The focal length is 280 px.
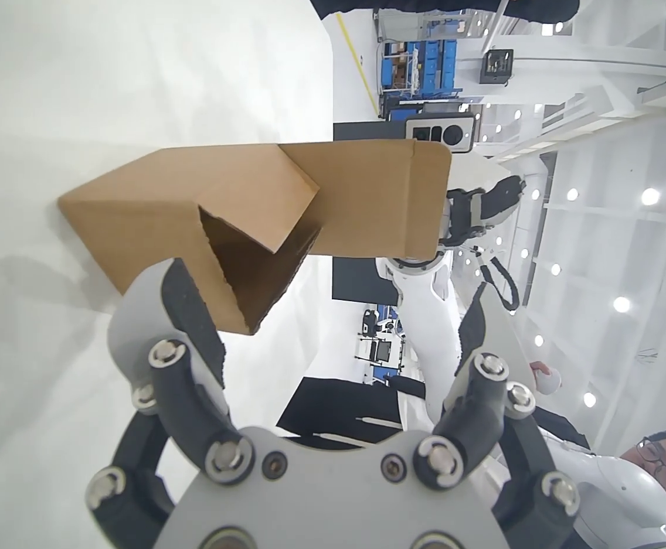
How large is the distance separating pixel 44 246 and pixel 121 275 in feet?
0.116

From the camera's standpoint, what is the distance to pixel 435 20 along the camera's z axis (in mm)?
5029

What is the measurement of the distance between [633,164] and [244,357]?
8408mm

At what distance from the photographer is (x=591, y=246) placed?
583.2 centimetres

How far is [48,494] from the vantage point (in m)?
0.125

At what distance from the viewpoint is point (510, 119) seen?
25.391 ft

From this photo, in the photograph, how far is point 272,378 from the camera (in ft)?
1.254

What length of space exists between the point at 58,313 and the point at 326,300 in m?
0.506

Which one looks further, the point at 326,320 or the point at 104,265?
the point at 326,320

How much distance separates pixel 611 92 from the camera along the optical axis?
5.699 metres

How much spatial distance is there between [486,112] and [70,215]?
10018 millimetres

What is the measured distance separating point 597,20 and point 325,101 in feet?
30.932

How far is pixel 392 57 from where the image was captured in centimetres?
623.3

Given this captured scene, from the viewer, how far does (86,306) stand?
145mm

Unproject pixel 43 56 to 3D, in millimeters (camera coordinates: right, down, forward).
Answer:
(-132, -99, 111)

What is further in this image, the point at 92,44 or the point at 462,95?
the point at 462,95

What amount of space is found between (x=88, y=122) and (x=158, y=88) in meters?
0.059

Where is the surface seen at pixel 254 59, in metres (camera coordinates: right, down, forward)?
(-0.080, -0.219, 0.274)

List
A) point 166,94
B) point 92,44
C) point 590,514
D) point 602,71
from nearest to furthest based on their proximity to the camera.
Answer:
point 92,44, point 166,94, point 590,514, point 602,71

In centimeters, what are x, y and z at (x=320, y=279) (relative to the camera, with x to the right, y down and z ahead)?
(-2.5, 1.0, 56.3)

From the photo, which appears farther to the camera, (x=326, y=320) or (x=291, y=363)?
(x=326, y=320)

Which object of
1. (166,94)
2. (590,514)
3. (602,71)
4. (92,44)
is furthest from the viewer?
(602,71)

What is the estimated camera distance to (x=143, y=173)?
0.144 m
